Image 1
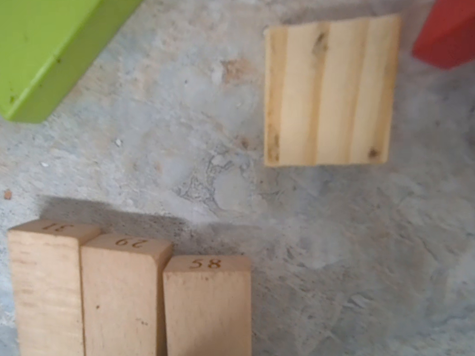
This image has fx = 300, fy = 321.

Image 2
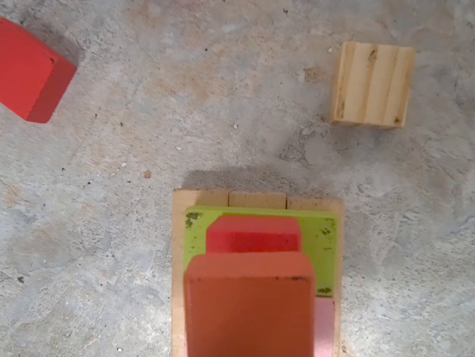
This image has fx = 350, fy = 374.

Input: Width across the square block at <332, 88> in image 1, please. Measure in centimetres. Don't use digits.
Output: three centimetres
